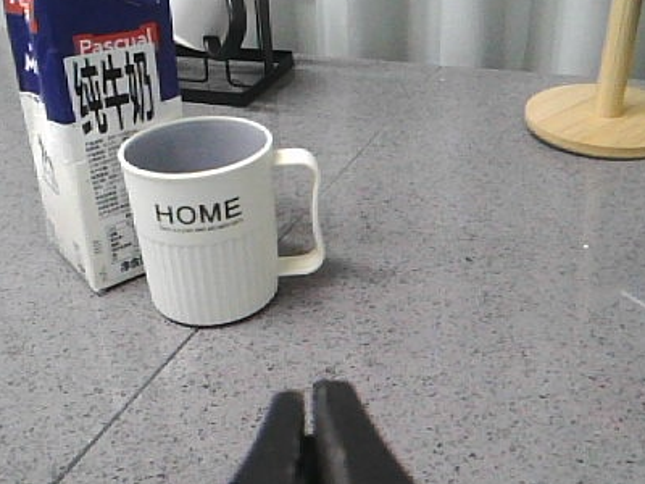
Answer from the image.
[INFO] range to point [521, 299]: 0.46 m
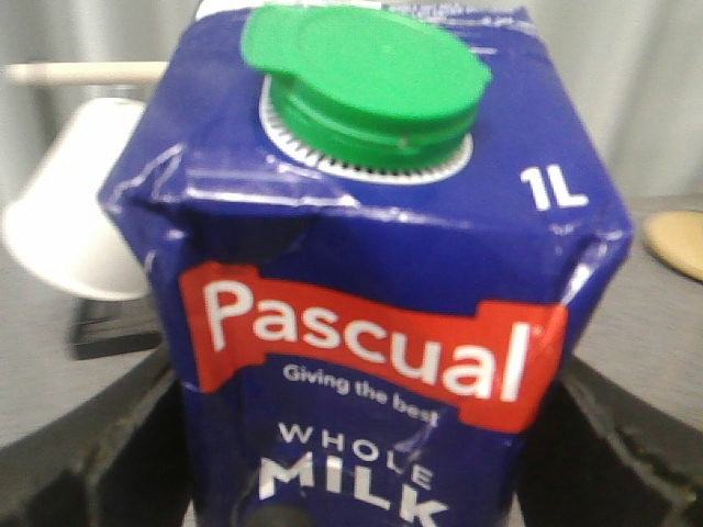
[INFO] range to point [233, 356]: 0.08 m
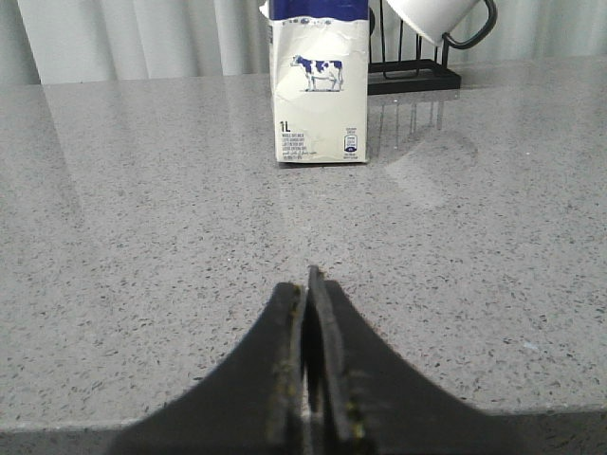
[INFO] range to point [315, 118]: 0.36 m
